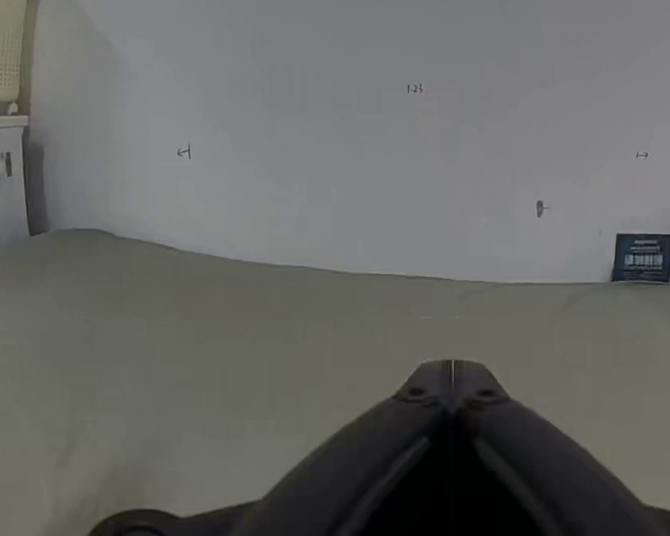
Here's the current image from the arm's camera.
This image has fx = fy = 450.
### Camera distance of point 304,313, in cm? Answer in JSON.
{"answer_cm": 91}

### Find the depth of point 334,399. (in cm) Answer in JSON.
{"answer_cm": 63}

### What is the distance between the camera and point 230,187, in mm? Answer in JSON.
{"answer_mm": 1213}

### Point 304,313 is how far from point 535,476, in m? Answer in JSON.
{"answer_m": 0.85}

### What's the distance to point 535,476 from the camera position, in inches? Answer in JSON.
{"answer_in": 3}

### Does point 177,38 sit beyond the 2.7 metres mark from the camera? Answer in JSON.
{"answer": false}

